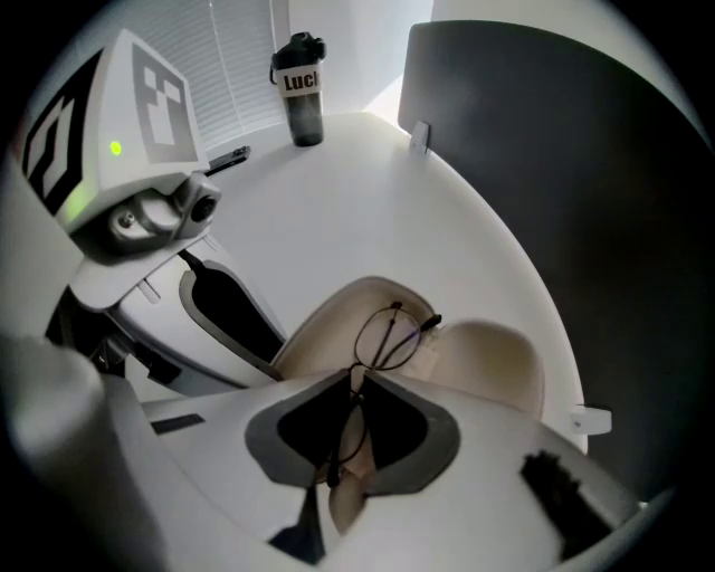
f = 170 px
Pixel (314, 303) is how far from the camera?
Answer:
150 mm
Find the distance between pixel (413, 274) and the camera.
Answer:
164 mm
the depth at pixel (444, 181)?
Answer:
230 mm
